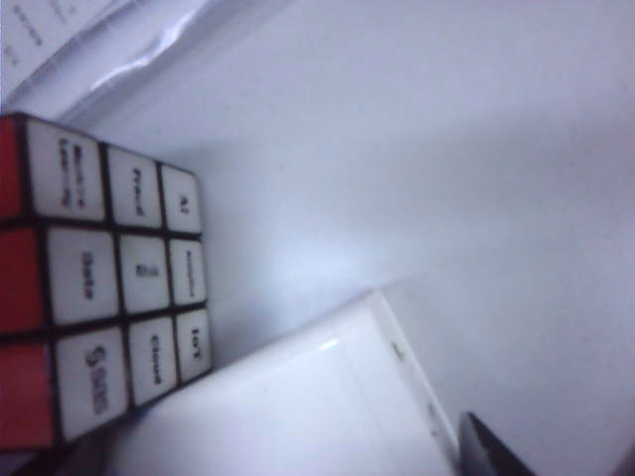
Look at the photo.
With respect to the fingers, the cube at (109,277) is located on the left.
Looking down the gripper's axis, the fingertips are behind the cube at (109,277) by 1.2 centimeters.
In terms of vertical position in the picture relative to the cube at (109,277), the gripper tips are further down.
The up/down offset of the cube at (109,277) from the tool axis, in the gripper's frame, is 2.8 centimeters up.
